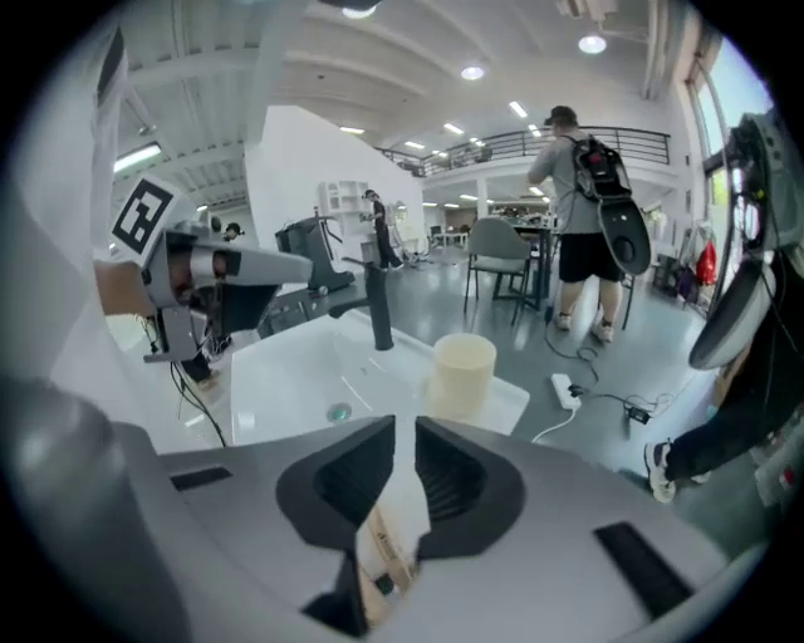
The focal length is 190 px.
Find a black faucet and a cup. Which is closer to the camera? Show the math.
Black faucet: at (374, 298), depth ≈ 36.7 cm
Cup: at (461, 376), depth ≈ 22.0 cm
Comparison: 22.0 < 36.7
Closer: cup
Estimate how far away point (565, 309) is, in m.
1.19
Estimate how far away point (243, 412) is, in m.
0.27
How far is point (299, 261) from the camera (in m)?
0.15
